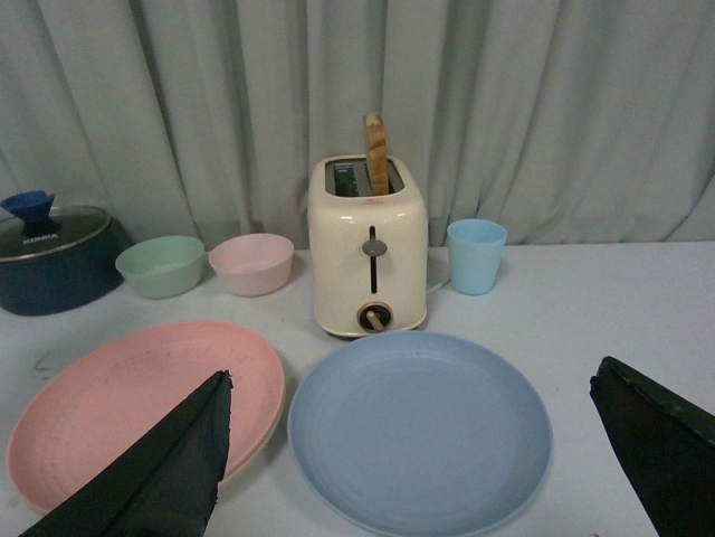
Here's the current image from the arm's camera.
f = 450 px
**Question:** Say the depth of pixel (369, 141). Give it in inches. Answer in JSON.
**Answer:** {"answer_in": 19.9}

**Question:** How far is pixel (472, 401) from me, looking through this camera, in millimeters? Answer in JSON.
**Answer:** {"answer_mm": 430}

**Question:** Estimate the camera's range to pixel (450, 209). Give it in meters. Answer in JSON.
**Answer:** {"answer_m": 0.678}

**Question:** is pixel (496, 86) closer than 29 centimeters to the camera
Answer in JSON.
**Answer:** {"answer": false}

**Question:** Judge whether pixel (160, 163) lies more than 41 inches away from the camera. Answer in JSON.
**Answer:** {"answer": false}

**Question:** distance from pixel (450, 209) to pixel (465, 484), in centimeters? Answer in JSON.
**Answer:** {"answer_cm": 42.3}

